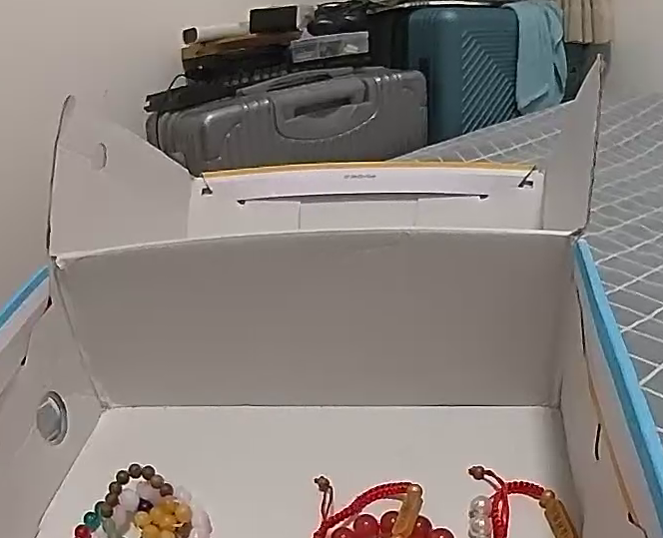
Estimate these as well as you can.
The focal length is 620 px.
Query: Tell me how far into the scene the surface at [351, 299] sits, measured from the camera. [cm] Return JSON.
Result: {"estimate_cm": 37}
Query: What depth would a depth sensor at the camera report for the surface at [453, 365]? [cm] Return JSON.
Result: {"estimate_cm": 37}
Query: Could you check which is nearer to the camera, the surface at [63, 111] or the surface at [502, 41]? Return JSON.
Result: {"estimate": "surface at [63, 111]"}
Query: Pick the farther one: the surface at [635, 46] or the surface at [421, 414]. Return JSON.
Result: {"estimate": "surface at [635, 46]"}
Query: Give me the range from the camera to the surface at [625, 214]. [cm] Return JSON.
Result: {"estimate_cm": 72}
